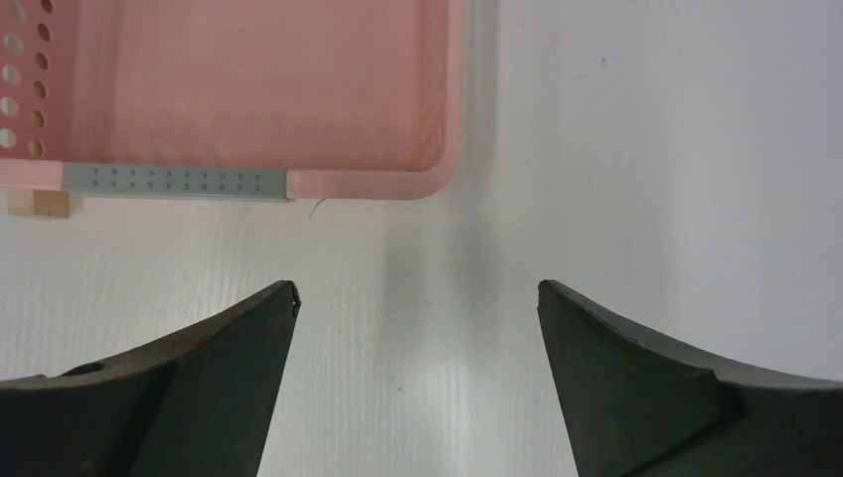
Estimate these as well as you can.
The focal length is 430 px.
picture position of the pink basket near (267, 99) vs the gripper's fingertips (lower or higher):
higher
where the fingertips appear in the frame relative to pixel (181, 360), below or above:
above
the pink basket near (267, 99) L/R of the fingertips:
left
